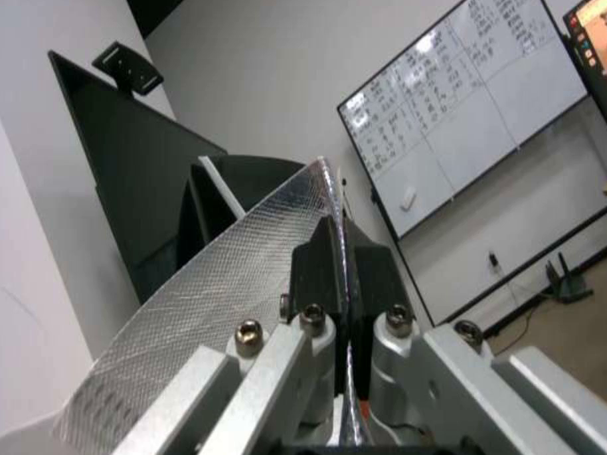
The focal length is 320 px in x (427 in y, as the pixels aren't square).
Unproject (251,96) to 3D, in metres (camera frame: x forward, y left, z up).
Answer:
(2.843, 0.455, 0.860)

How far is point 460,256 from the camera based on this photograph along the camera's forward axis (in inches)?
102.09

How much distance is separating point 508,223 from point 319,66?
71.01 inches

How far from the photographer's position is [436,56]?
88.54 inches

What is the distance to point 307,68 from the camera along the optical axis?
274.2 centimetres

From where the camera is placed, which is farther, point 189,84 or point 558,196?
point 189,84

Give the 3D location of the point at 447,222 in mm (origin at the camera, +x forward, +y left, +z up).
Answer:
(2604, -1171, 27)

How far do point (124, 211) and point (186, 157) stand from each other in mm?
452

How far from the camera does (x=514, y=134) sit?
85.47 inches

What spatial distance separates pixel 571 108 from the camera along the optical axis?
83.32 inches

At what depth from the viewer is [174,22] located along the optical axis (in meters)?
2.97

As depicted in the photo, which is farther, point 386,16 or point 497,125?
point 386,16

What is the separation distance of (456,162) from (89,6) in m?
2.21

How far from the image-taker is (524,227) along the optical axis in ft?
8.22

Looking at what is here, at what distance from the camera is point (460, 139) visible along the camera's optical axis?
223.2 cm

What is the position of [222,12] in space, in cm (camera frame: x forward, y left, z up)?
(287.5, 71.7, 143.7)

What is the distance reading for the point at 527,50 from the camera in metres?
2.14

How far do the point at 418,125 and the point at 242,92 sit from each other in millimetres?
1515

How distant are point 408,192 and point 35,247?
2.08m

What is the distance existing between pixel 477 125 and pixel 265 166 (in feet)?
5.54

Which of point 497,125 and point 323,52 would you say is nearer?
point 497,125
